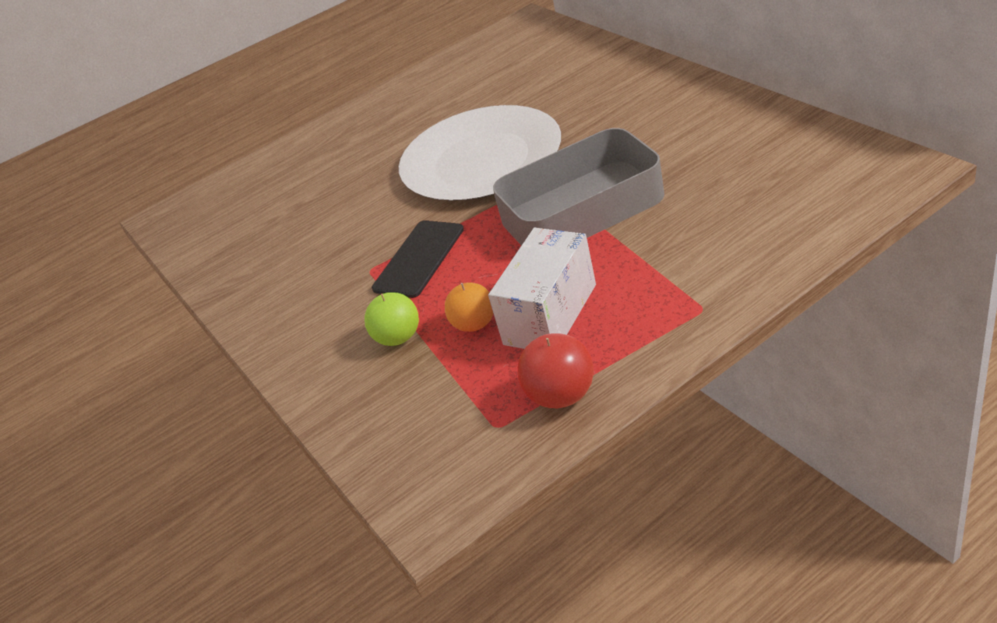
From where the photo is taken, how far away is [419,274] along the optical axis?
1.293 metres

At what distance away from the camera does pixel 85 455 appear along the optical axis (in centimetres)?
258.1

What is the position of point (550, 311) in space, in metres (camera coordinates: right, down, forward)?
(0.058, 0.000, 1.105)

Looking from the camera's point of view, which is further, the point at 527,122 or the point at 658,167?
the point at 527,122

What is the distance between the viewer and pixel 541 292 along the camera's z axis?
1.097 meters

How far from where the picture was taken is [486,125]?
154.1cm

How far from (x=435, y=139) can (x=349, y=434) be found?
59.2 cm

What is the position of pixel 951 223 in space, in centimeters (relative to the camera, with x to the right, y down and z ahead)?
(63.8, -12.5, 138.4)

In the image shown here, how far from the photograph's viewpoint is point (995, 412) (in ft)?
6.742

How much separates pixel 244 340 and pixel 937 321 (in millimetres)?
1033

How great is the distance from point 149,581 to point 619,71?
60.37 inches

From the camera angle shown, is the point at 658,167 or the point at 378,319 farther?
the point at 658,167

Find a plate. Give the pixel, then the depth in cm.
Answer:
[477,150], 150.1 cm

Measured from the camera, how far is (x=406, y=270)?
4.282ft

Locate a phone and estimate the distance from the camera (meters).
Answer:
(418, 258), 1.319 meters

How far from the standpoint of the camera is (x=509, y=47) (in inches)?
68.68

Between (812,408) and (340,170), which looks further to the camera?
(812,408)

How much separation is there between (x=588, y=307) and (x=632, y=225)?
163 mm

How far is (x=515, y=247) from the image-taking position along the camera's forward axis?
130.5 centimetres
